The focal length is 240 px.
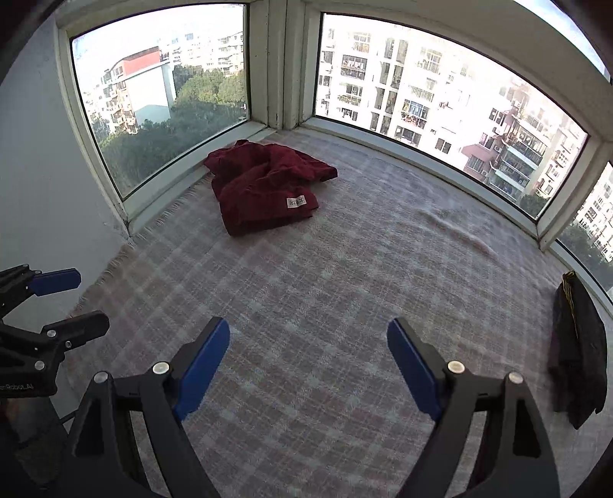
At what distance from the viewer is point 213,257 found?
0.287m

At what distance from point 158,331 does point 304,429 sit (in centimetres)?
19.0

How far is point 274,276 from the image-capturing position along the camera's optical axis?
274 millimetres

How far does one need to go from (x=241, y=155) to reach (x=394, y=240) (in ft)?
0.882

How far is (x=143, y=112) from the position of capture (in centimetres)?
25.3

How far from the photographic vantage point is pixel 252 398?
0.192 metres

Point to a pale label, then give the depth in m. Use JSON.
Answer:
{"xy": [297, 201], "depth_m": 0.316}

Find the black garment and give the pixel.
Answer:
(578,344)

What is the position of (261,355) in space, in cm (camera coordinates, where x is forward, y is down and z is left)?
(21.9, 10.1, 4.6)

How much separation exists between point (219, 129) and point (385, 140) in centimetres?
36.5

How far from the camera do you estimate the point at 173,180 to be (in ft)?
1.132

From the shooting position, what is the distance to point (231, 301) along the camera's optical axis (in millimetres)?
253

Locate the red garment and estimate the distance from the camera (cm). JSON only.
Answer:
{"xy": [264, 191], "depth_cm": 29.8}

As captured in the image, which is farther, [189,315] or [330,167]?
[330,167]

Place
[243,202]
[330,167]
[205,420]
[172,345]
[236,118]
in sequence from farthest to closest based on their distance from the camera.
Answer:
[236,118] > [330,167] > [243,202] > [172,345] > [205,420]

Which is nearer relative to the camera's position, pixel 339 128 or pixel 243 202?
pixel 243 202

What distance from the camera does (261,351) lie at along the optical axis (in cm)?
22.2

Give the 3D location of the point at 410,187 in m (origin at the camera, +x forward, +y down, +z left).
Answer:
(0.403, -0.129, -0.194)

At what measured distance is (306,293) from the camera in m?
0.264

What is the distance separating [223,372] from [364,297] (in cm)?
17.6
